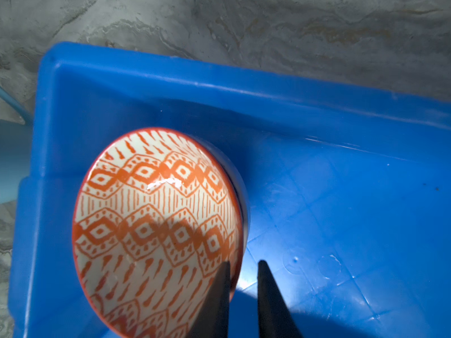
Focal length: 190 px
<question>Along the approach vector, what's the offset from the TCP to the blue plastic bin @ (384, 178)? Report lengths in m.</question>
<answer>0.077 m</answer>
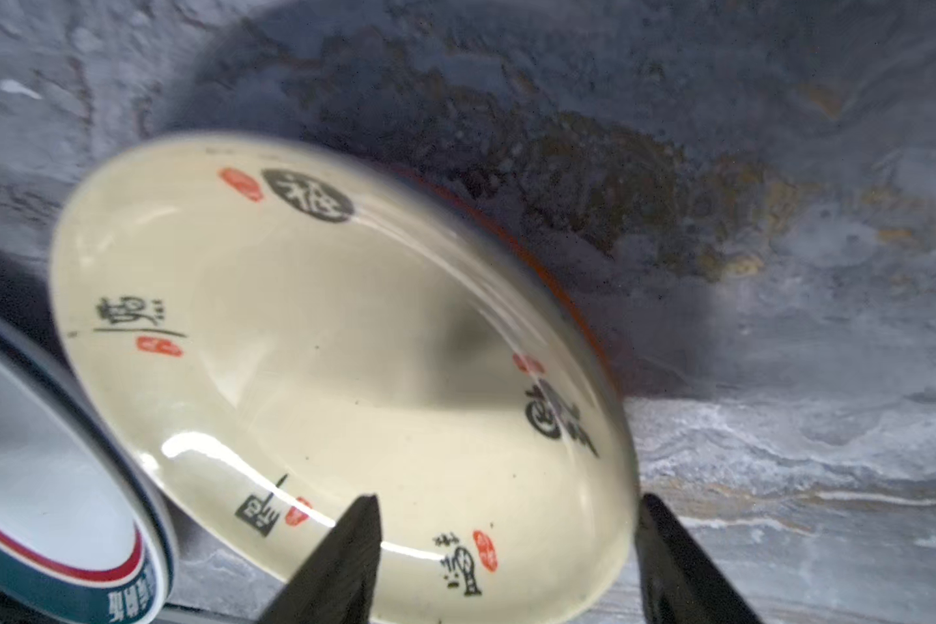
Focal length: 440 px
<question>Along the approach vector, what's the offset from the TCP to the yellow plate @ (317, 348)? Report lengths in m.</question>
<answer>0.038 m</answer>
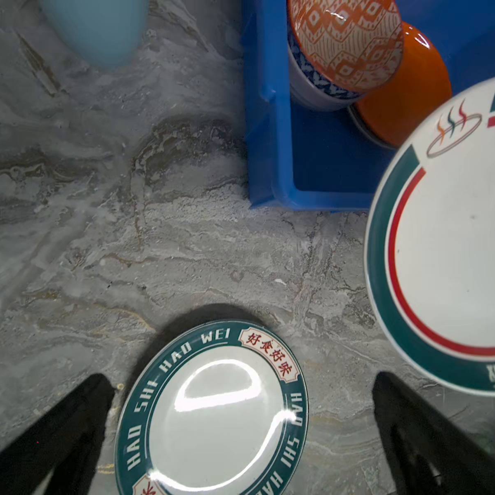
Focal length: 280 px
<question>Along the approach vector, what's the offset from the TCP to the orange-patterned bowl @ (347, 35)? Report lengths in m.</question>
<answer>0.270 m</answer>
